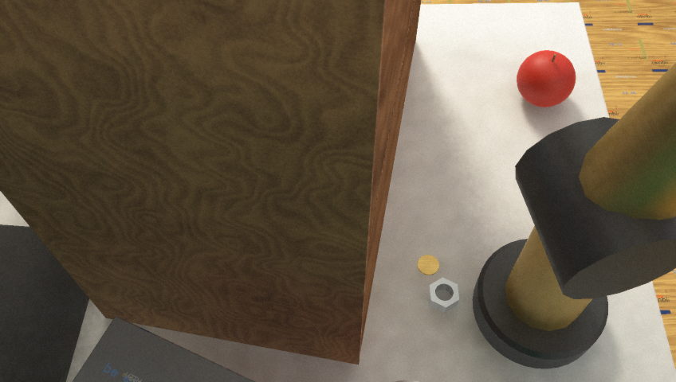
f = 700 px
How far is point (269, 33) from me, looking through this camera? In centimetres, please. 26.8 cm
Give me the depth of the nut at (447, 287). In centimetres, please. 64.2 cm
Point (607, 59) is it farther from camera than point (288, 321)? yep
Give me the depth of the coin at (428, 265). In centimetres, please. 66.0 cm
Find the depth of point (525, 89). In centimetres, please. 73.0 cm
